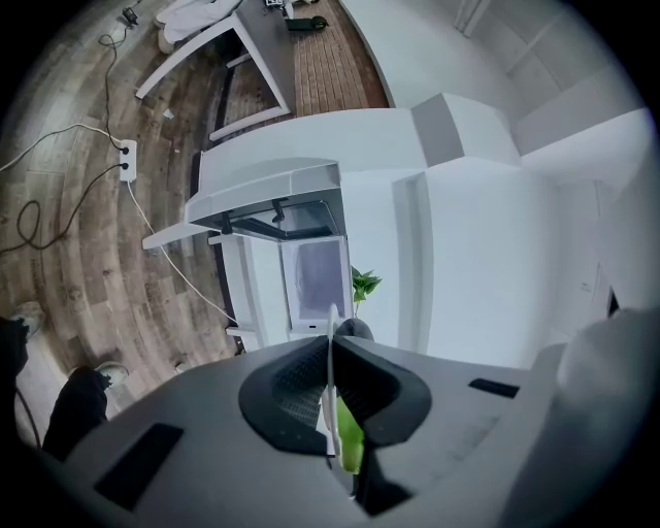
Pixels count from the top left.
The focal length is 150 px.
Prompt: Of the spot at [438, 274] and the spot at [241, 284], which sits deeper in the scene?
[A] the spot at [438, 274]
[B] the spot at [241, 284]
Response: B

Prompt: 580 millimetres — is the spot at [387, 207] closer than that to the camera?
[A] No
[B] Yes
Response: A

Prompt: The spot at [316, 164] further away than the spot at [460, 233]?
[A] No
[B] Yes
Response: A

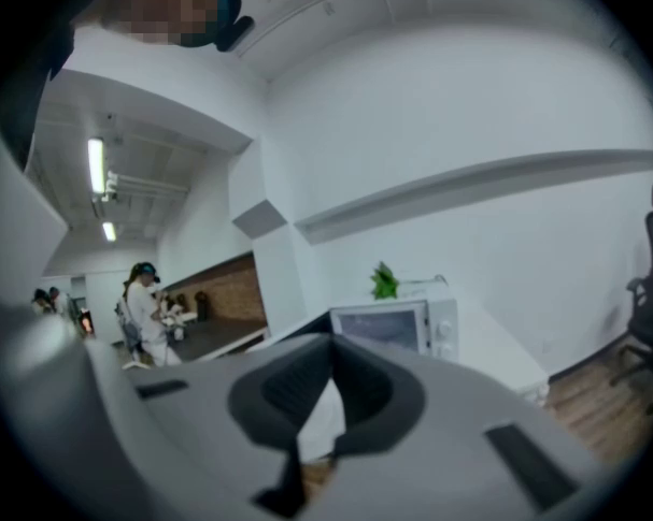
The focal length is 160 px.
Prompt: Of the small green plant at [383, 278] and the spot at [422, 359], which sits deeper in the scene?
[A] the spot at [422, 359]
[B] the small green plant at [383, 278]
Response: B

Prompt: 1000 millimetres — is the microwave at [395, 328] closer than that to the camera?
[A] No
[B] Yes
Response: B

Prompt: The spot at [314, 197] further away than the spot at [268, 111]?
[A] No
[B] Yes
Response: A

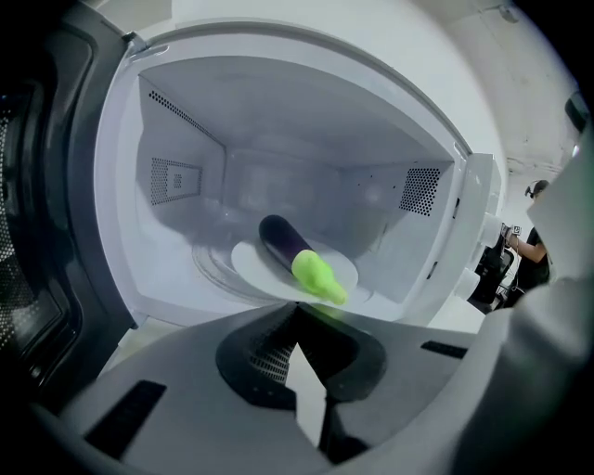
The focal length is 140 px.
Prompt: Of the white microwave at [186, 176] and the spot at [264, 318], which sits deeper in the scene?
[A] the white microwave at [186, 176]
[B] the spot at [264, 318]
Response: A

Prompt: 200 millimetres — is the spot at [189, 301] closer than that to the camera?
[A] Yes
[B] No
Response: A

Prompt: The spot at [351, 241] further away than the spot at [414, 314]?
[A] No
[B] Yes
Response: B

